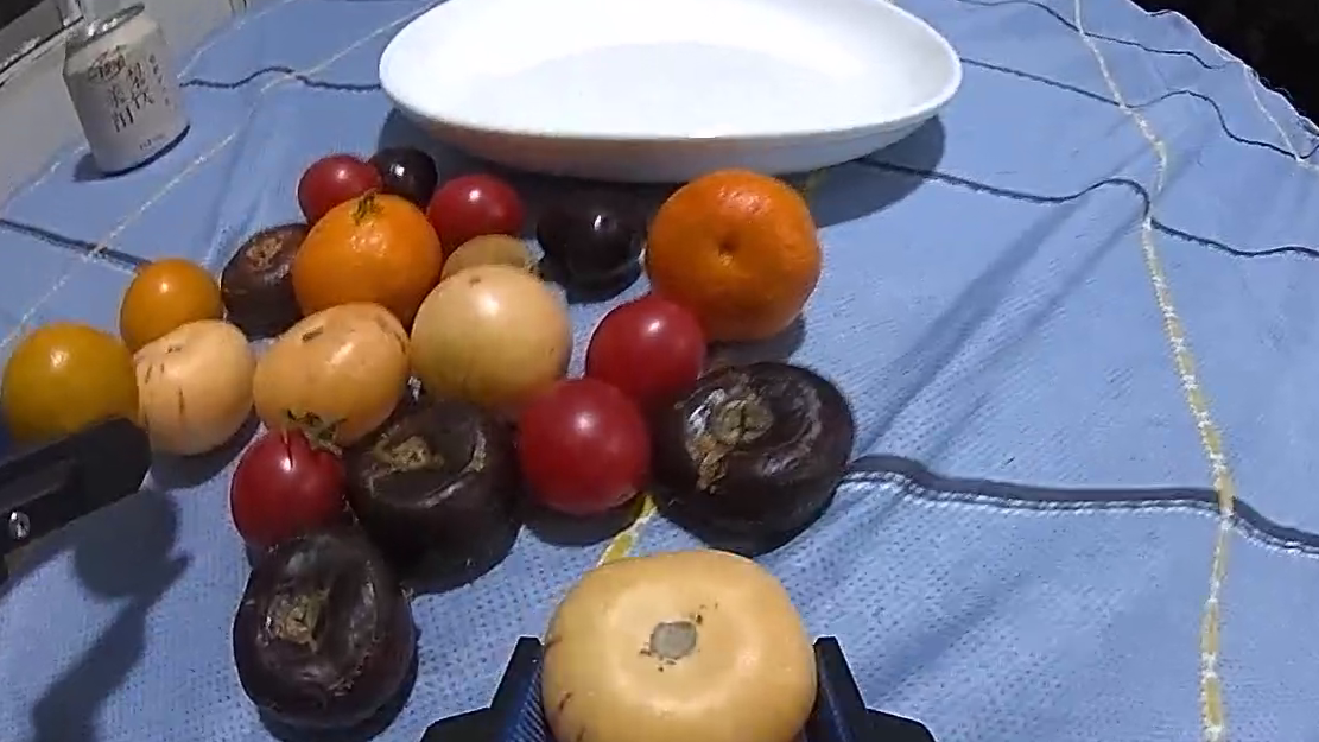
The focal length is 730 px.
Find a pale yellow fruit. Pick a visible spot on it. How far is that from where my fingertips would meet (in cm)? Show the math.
Where the fingertips would meet: pixel (687, 675), depth: about 12.9 cm
Pale yellow fruit: pixel (679, 673), depth: about 10.2 cm
Forward = object depth - fingertip depth = 10.2 - 12.9 = -2.7 cm
Right of the fingertips: about -0.1 cm
Down from the fingertips: about -0.8 cm
Straight-line distance = sqrt(forward^2 + right^2 + down^2) = sqrt((-2.7)^2 + (-0.1)^2 + (-0.8)^2) = 2.8 cm
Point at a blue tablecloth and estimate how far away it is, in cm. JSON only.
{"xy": [1092, 375], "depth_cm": 20.0}
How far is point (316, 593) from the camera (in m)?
0.13
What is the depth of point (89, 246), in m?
0.26
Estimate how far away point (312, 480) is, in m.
0.15
